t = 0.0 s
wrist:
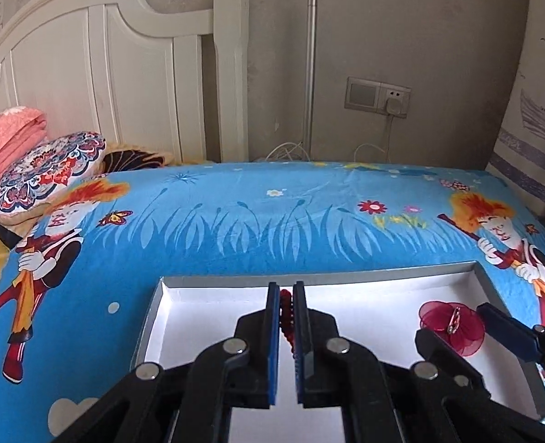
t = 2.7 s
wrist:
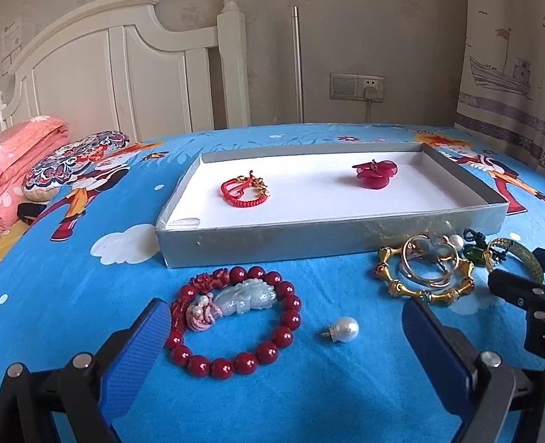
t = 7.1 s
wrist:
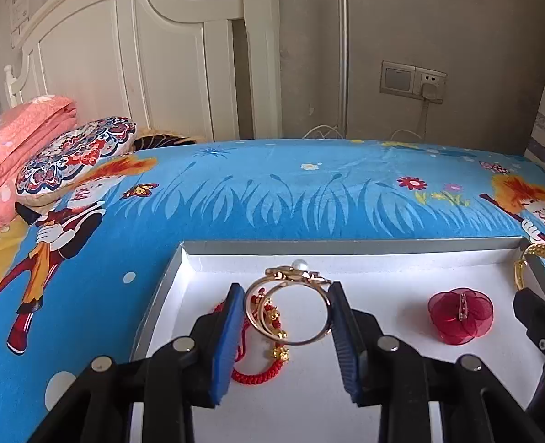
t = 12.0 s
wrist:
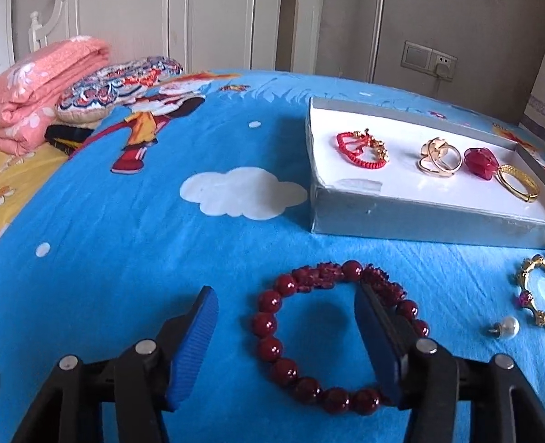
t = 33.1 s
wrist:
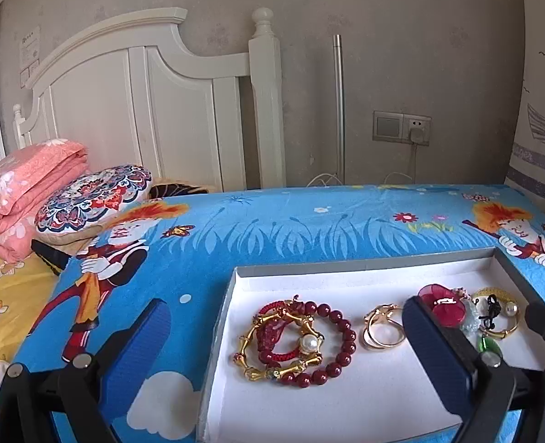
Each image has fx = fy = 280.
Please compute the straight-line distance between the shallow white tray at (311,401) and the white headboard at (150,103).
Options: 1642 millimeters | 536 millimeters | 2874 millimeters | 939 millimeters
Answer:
939 millimeters
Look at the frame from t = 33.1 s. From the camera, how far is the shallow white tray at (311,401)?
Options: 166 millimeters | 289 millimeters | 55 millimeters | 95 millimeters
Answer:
166 millimeters
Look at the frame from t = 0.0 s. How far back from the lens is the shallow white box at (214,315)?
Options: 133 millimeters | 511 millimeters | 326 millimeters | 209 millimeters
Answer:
209 millimeters
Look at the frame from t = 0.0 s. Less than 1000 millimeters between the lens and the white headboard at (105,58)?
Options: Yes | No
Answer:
Yes
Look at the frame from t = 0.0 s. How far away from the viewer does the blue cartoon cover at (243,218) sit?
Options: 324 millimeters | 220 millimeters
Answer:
324 millimeters
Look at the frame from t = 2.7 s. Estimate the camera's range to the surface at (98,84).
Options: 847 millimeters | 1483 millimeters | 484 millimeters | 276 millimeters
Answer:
847 millimeters
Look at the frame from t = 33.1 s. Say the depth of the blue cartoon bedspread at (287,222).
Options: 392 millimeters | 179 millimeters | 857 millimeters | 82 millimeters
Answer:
392 millimeters
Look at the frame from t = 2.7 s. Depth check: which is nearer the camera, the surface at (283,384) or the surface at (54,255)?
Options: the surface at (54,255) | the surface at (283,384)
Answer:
the surface at (283,384)
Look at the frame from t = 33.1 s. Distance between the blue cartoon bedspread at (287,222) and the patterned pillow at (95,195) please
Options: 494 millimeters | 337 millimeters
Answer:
494 millimeters
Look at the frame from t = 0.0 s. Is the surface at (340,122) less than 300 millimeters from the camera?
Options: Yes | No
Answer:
No
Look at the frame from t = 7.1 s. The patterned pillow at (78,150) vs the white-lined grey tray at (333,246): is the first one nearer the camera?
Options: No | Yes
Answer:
No
